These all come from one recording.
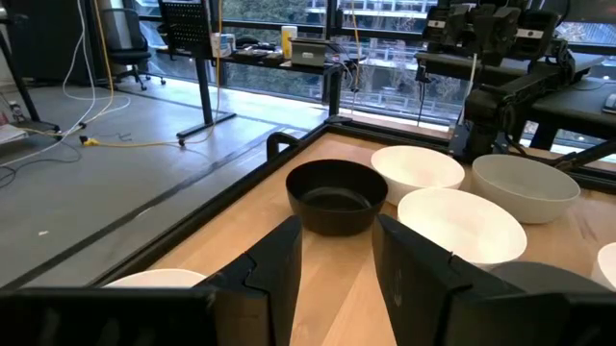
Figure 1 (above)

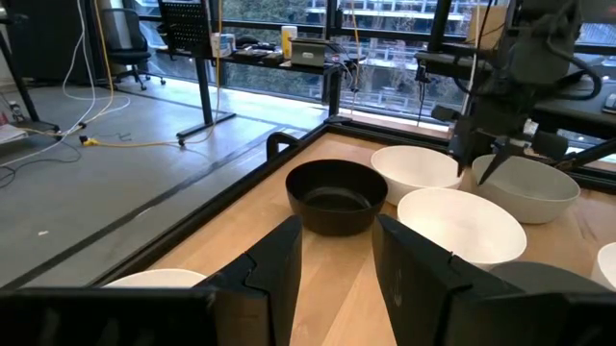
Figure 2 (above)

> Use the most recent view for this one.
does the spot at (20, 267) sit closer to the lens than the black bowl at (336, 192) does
no
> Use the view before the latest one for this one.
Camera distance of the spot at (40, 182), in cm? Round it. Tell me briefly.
Depth: 217 centimeters.
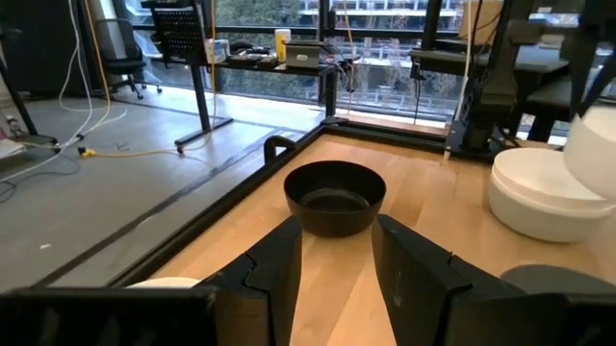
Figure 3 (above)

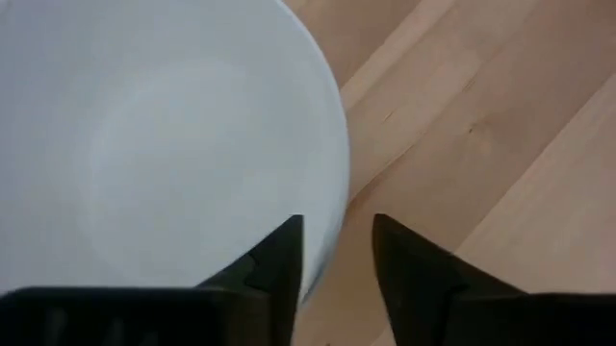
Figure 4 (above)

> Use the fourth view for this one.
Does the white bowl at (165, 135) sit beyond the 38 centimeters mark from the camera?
no
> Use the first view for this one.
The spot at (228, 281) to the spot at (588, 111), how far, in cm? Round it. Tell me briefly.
Estimated: 112 centimeters.
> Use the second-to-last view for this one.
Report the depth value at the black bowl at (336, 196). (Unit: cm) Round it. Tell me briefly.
55 centimeters.
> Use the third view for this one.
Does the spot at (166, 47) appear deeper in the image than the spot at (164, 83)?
no
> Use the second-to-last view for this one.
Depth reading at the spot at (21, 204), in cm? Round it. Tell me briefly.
208 centimeters, roughly.
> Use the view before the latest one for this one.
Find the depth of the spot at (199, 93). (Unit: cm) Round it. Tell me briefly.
Close to 300 centimeters.
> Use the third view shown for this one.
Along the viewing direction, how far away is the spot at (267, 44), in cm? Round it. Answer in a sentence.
I'd say 329 centimeters.
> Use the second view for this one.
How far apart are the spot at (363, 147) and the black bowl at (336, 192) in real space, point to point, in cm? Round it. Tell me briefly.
23 centimeters or so.
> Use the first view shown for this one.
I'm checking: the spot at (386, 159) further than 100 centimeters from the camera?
no
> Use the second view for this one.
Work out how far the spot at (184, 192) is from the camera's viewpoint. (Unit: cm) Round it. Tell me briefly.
Approximately 212 centimeters.
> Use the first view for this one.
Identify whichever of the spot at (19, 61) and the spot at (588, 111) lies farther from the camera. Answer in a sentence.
The spot at (19, 61) is further away.
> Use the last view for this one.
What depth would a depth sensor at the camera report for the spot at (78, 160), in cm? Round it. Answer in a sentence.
The spot at (78, 160) sits about 16 centimeters away.
